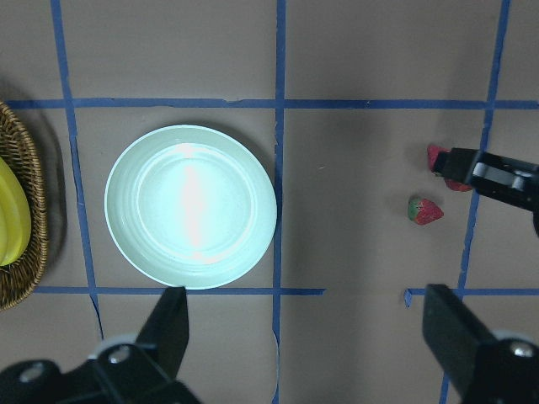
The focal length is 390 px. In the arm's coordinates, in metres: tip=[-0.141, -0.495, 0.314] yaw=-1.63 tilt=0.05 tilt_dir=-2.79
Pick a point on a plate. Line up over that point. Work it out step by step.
Plate: pixel (191, 206)
Where the gripper would land: (286, 166)
Offset right in the picture ≈ -0.113 m
Offset up in the picture ≈ -0.046 m
Picture right, in the arm's axes = (cos(yaw), sin(yaw)) = (cos(-1.63), sin(-1.63)) = (-0.059, -0.998)
Picture up, in the arm's axes = (-sin(yaw), cos(yaw)) = (0.998, -0.059)
Move = offset right * picture right + offset up * picture up = -0.113 * (-0.059, -0.998) + (-0.046) * (0.998, -0.059) = (-0.039, 0.115) m
New position = tip + move = (-0.141, -0.495) + (-0.039, 0.115) = (-0.180, -0.380) m
Distance to move = sqrt((-0.039)^2 + 0.115^2) = 0.121 m
Lined up before the move (within 0.02 m)? 0.121 >= 0.02, so no
